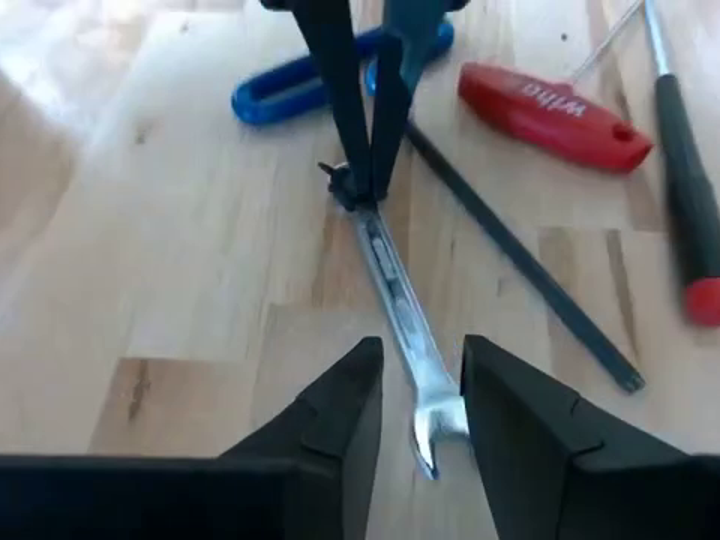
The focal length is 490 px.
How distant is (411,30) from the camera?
139 millimetres

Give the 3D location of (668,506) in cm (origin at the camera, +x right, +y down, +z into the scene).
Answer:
(2.7, 2.1, 4.1)

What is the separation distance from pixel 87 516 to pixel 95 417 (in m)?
0.11

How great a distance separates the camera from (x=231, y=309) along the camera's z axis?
0.15m

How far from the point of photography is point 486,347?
0.318ft

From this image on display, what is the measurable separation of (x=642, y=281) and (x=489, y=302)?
0.159 feet

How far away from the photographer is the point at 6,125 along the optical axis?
199 millimetres

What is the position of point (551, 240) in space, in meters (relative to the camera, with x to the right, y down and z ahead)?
(0.062, -0.009, 0.155)

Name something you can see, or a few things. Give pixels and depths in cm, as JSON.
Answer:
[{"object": "wrench", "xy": [404, 321], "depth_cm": 14.3}]

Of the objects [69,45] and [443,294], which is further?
[69,45]

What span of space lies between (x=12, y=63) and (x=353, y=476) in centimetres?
24.7

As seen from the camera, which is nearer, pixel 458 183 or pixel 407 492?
pixel 407 492

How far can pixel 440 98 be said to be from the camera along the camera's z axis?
0.628 ft

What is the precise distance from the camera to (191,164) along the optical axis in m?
0.18

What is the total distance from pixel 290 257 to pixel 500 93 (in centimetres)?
9.5

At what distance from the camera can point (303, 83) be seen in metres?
0.20

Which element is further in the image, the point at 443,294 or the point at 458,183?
the point at 458,183

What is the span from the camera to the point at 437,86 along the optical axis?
19.5cm
